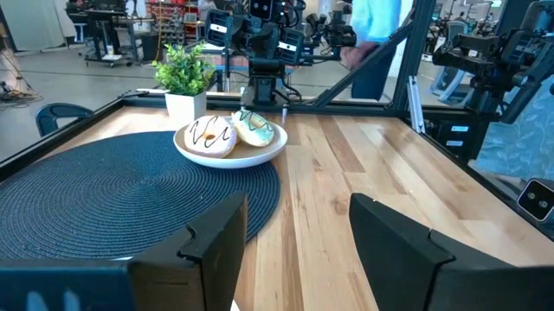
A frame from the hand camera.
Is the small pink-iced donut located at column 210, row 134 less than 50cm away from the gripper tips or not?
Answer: yes
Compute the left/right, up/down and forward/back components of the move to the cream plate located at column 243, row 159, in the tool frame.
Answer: 6.5cm left, then 9.1cm down, then 30.2cm forward
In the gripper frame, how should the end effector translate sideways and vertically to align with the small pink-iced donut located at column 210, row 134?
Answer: 12.8cm left, then 6.9cm down
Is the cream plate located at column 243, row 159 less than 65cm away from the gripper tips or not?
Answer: yes
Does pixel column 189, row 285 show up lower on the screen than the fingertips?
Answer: yes
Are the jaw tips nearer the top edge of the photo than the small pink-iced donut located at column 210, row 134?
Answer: no
